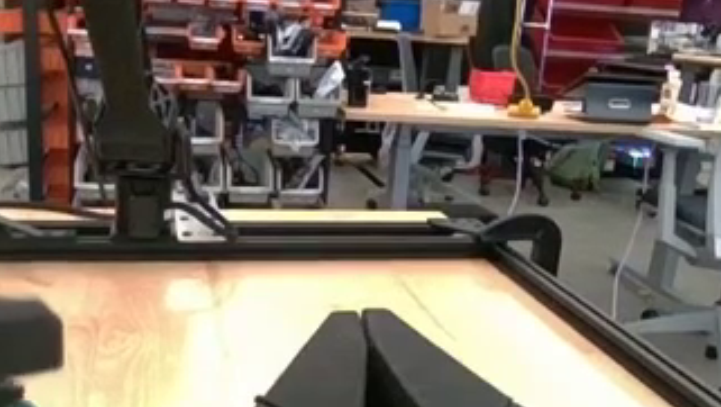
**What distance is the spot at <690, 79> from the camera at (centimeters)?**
Close to 372.6 cm.

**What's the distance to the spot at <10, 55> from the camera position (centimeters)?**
223.3 cm from the camera.

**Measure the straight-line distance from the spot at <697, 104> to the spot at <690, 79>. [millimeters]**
Around 769 mm.

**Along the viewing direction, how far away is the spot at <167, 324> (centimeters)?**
Around 55.4 cm.

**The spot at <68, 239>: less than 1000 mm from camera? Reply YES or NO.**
YES

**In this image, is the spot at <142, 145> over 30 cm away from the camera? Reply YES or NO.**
YES

